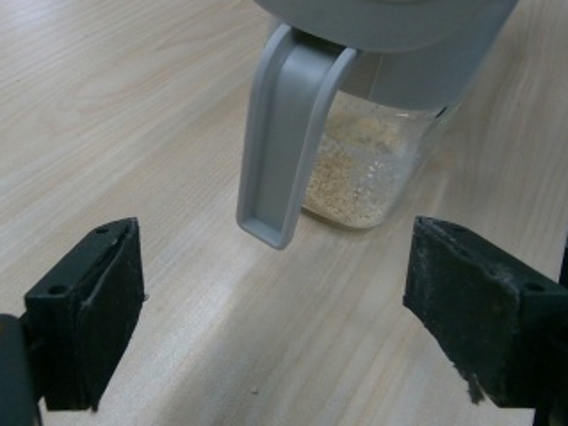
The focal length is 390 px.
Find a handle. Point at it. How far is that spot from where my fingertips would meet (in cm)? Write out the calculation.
Where the fingertips would meet: at (278, 238), depth ~ 11.4 cm
Handle: at (305, 65), depth ~ 10.3 cm
Ahead = object depth - fingertip depth = 10.3 - 11.4 = -1.1 cm
Right of the fingertips ~ 0.6 cm
Down from the fingertips ~ -4.7 cm
Straight-line distance = sqrt(ahead**2 + right**2 + down**2) = sqrt((-1.1)**2 + 0.6**2 + (-4.7)**2) = 4.9 cm
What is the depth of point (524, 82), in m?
0.268
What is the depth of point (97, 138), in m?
0.208
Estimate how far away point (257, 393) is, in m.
0.132
